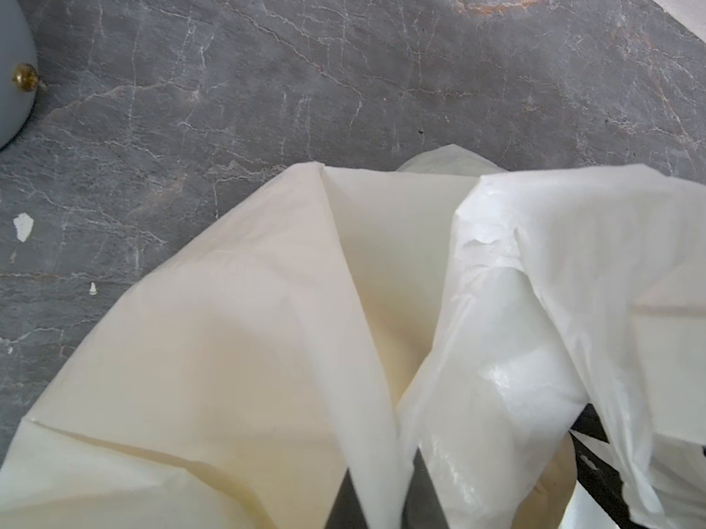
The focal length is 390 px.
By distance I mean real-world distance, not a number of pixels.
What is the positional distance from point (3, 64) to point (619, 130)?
32.9cm

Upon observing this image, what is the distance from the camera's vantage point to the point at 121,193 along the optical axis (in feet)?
0.577

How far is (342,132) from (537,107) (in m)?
0.133

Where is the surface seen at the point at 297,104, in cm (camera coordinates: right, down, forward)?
(-2.7, -7.7, 20.1)

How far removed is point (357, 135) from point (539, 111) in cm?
12.6

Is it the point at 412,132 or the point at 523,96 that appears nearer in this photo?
the point at 412,132

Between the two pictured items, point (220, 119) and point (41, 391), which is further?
point (220, 119)

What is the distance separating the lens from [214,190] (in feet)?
0.607

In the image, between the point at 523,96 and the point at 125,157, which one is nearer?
the point at 125,157

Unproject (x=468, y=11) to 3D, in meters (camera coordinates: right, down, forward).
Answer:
(0.074, -0.149, 0.238)

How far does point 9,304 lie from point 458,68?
9.48 inches

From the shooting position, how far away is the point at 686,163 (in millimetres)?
274

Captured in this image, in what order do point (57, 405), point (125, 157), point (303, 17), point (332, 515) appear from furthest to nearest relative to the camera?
point (303, 17) → point (125, 157) → point (57, 405) → point (332, 515)

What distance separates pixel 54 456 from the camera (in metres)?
0.154

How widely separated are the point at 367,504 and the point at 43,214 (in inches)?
6.64

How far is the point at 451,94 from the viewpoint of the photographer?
0.742 ft

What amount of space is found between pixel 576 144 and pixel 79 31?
0.277 metres

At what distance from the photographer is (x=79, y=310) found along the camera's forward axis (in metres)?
0.166

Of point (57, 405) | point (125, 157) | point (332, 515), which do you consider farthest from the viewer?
point (125, 157)

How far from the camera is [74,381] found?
0.520 feet

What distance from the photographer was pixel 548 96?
246 mm

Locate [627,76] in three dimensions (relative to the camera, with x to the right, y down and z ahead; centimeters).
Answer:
(20.3, -13.0, 26.9)

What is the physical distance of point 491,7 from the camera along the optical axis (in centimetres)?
24.3
